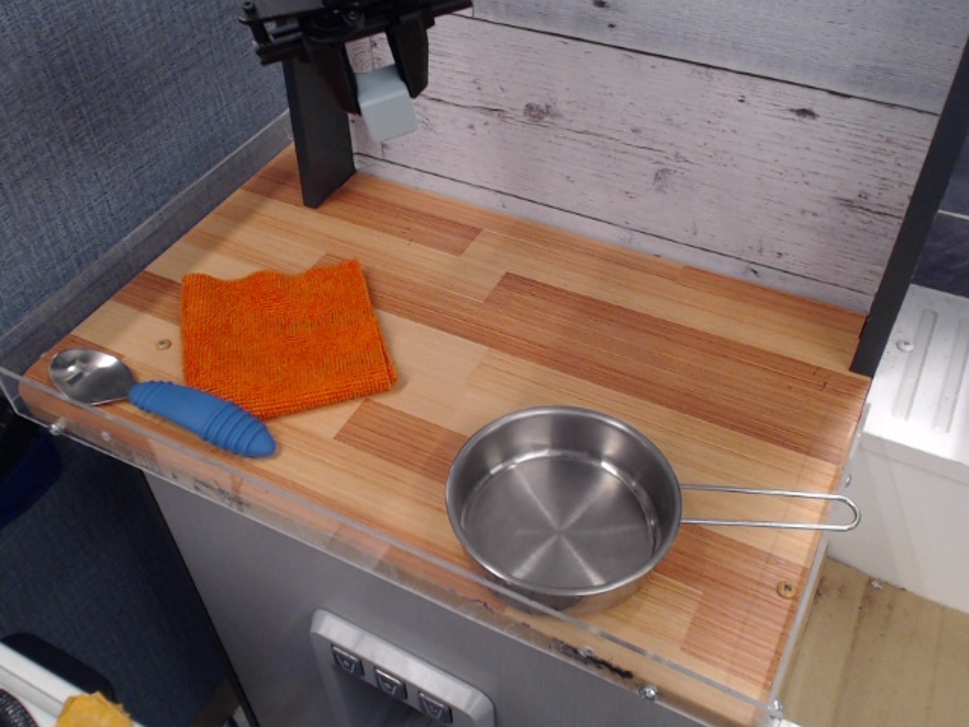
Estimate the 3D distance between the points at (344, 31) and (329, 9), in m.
0.021
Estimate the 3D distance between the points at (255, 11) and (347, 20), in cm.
4.2
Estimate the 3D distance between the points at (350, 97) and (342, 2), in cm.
5.6
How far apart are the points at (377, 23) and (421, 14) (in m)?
0.021
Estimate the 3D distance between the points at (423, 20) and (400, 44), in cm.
1.6
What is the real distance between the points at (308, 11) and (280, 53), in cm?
3.0
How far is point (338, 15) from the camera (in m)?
0.426
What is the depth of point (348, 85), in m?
0.443
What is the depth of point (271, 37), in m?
0.426
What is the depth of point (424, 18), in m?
0.430
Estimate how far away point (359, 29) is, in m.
0.426
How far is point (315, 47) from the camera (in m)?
0.417
